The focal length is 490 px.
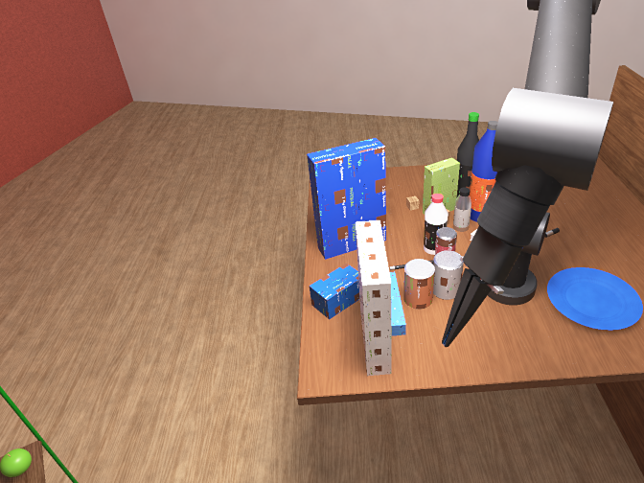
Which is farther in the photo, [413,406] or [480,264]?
[413,406]

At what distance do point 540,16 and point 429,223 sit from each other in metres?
0.68

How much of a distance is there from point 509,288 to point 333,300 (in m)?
0.44

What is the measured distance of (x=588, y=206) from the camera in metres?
1.50

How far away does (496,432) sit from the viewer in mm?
1757

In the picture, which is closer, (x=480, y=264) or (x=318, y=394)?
(x=480, y=264)

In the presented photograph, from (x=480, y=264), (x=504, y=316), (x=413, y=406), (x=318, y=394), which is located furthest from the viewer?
(x=413, y=406)

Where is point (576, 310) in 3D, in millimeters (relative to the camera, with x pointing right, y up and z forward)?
(628, -169, 1158)

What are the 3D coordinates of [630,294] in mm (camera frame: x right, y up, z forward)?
(775, -134, 1169)

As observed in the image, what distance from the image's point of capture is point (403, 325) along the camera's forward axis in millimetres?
1136

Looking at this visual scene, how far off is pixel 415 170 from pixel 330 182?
1.985ft

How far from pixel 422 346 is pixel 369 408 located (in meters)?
0.87

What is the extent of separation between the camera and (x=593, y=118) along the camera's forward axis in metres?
0.51

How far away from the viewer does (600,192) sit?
155.6 centimetres

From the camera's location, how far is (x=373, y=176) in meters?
1.30

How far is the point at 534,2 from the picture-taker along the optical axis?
82.2cm

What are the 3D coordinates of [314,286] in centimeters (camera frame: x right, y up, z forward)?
(-1.6, -11.1, 122.2)

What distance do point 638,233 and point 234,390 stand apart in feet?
5.19

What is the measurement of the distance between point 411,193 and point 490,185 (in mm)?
313

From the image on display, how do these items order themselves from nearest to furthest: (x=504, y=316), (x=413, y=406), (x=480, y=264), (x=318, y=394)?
(x=480, y=264), (x=318, y=394), (x=504, y=316), (x=413, y=406)

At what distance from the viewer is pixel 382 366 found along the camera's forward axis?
1055mm

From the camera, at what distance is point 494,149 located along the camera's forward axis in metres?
0.56
